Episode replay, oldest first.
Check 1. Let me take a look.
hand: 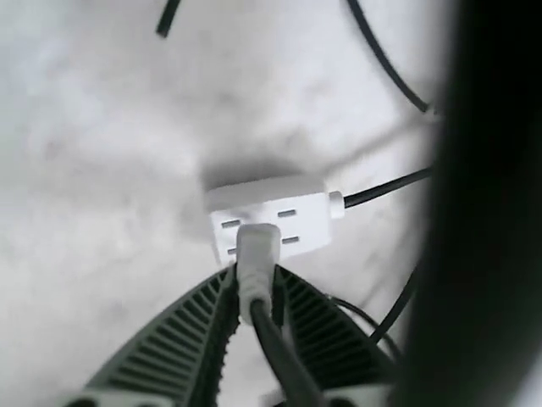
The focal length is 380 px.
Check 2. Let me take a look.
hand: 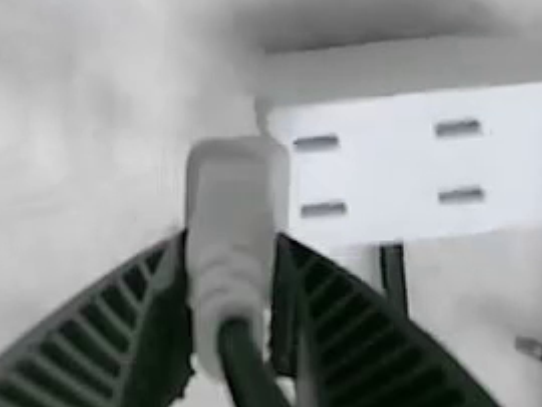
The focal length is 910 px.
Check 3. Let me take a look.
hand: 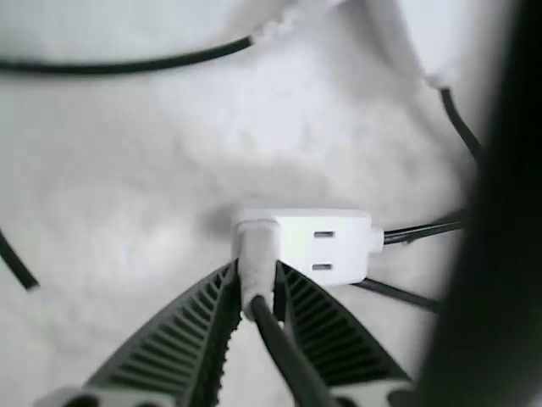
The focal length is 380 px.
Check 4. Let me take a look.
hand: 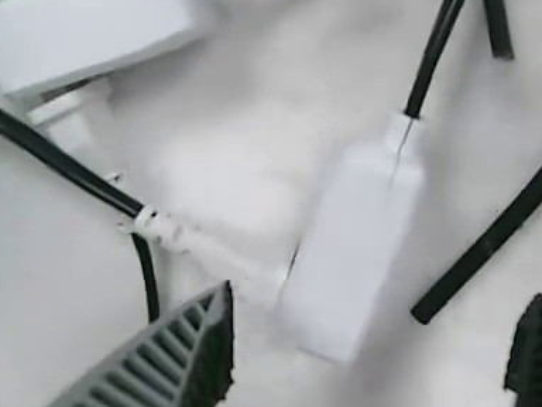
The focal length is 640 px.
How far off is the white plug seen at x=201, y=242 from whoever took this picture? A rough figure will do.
15cm.
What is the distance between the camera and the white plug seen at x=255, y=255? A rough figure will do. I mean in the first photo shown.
12cm.
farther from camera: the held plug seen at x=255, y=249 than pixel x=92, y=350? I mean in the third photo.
No.
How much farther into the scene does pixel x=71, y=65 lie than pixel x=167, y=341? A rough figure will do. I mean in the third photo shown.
3cm.
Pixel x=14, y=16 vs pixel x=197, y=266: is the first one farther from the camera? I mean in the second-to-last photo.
No.
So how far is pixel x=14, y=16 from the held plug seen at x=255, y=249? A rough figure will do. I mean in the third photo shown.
10cm.
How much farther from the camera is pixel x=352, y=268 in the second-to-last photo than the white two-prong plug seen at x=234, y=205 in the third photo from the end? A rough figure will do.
3cm.
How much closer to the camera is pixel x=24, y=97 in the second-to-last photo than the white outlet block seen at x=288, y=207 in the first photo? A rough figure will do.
3cm.
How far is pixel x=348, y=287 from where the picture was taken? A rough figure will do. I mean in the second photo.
11cm.
